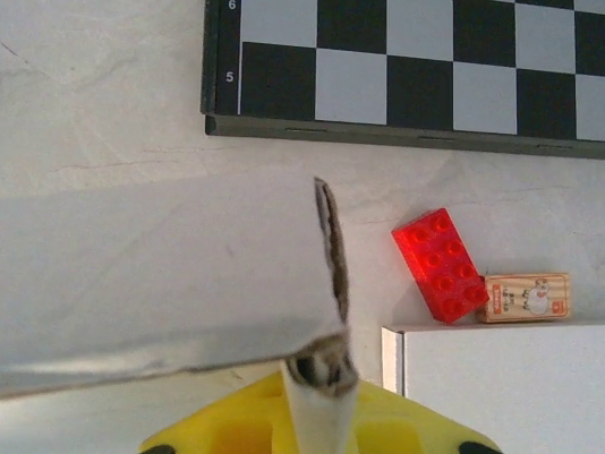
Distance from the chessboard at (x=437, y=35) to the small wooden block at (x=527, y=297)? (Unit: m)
Around 0.169 m

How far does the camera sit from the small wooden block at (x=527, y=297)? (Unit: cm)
Around 27.8 cm

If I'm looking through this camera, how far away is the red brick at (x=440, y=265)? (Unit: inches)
Around 10.4 in

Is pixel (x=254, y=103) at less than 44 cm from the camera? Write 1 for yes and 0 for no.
1

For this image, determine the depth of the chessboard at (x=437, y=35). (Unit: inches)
Around 9.9 in

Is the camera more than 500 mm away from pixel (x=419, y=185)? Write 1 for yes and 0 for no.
0

